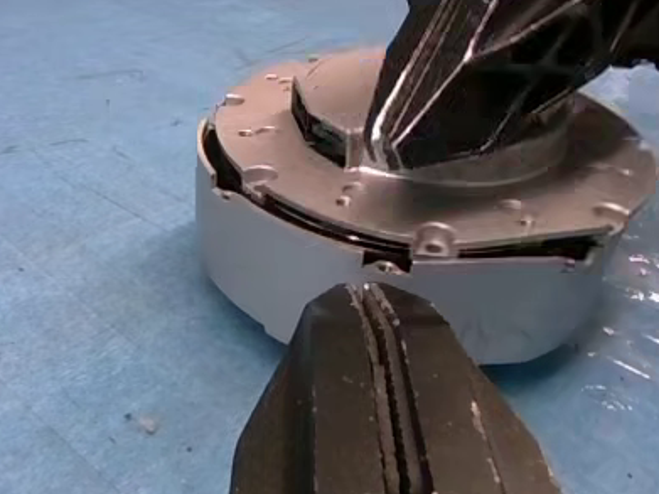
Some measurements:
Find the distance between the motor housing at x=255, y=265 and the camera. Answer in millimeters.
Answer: 130
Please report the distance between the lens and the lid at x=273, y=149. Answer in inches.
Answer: 5.4
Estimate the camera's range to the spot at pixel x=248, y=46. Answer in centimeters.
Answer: 30.4
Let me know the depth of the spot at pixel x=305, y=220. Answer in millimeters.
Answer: 122
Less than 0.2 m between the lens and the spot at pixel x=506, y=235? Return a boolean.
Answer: true
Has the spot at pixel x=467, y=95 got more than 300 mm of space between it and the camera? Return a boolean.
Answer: false
